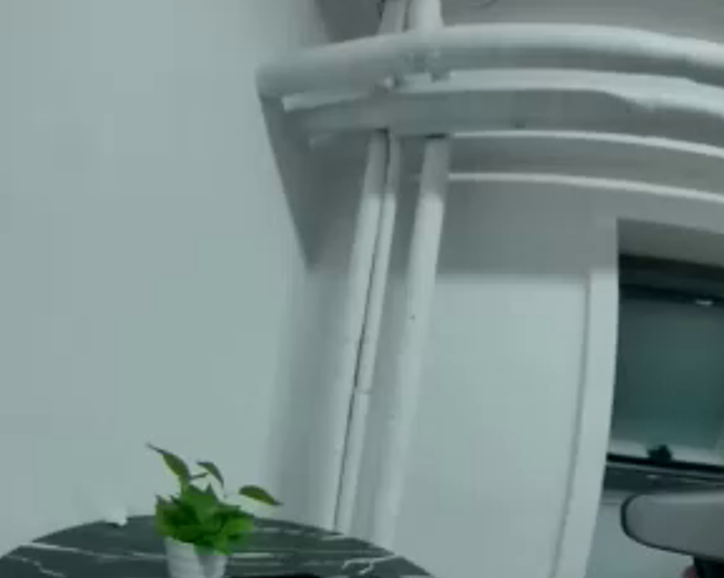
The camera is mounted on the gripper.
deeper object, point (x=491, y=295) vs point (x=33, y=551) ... Point (x=491, y=295).
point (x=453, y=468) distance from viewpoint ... 110.4 centimeters.
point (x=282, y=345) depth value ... 134.4 centimeters.
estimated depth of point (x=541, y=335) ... 117.7 centimeters.
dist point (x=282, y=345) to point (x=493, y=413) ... 76.8 centimeters.
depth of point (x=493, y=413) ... 113.5 centimeters.
